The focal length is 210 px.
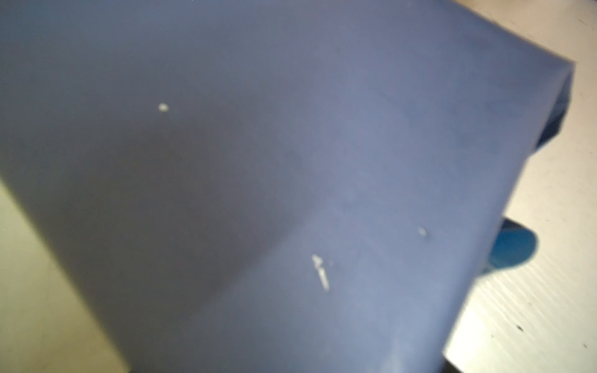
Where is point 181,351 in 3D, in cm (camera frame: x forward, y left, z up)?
(6.1, 3.5, -4.6)

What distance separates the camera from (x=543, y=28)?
205 millimetres

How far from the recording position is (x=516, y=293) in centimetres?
11.6

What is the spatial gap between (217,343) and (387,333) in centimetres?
3.8

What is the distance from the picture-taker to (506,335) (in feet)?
0.355

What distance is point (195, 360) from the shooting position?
4.6 cm

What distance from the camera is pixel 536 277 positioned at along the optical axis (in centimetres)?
12.0

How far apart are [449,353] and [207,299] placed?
0.125m

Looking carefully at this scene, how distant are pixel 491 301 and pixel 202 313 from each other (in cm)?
14.7

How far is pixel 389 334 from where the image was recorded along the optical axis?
1.87 inches

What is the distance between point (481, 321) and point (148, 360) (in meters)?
0.148

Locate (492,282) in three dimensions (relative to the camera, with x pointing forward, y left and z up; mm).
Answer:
(118, -110, -51)

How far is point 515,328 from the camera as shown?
0.360ft

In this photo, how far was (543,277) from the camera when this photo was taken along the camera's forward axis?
0.120 meters

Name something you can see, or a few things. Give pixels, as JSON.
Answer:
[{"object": "paper", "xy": [290, 161]}]
